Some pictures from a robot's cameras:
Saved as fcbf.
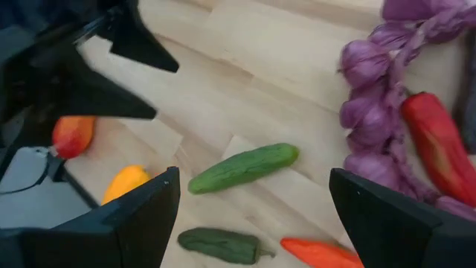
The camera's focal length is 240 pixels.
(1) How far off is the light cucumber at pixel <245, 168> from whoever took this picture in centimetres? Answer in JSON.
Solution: {"result_cm": 31.3}
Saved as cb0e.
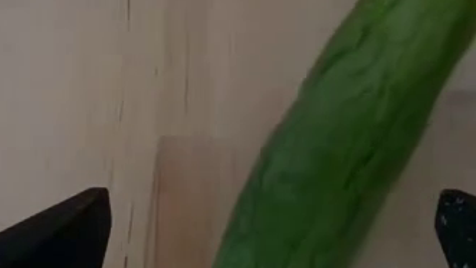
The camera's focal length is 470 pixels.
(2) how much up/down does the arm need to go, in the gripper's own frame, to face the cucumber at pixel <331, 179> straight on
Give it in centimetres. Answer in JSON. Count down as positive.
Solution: {"down_cm": -0.4}
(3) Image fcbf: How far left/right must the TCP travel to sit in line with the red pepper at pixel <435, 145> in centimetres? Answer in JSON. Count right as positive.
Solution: {"right_cm": 19.0}
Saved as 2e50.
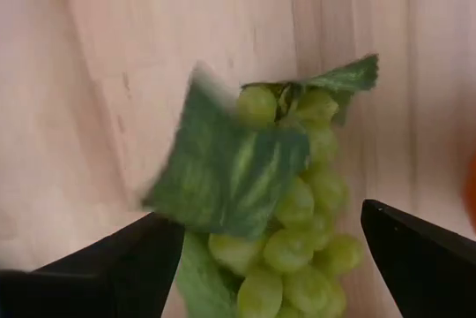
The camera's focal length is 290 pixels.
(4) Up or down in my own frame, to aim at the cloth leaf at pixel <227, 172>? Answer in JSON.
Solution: {"result": "up"}
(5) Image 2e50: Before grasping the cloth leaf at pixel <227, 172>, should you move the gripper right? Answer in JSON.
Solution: {"result": false}
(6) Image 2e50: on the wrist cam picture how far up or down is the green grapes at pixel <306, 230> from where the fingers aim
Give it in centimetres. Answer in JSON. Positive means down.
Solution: {"down_cm": 0.2}
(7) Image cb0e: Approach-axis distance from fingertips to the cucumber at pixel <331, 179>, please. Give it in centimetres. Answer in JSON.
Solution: {"result_cm": 1.1}
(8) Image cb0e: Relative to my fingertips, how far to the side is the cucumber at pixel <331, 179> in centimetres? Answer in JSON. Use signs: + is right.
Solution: {"right_cm": 1.3}
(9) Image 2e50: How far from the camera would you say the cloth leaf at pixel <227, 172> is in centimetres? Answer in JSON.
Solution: {"result_cm": 8.2}
